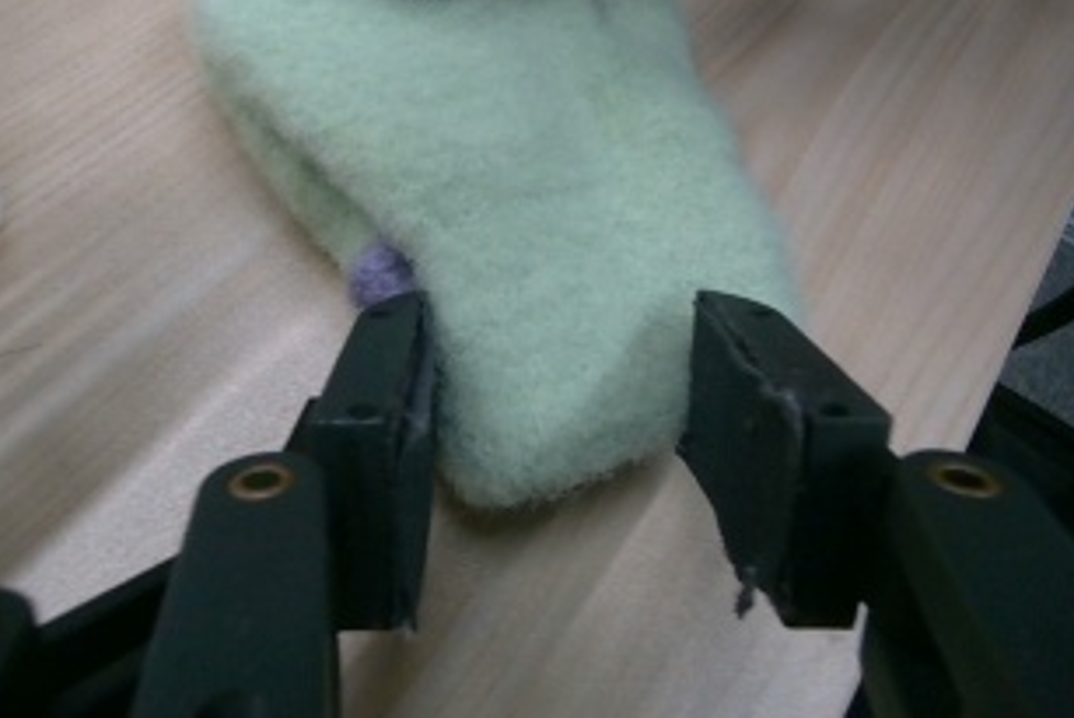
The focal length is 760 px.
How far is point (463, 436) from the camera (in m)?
0.08
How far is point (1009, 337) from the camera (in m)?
0.13
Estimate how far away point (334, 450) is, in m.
0.07
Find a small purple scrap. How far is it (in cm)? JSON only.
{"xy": [379, 274], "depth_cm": 9.6}
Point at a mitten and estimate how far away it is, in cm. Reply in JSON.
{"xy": [516, 176], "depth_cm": 9.2}
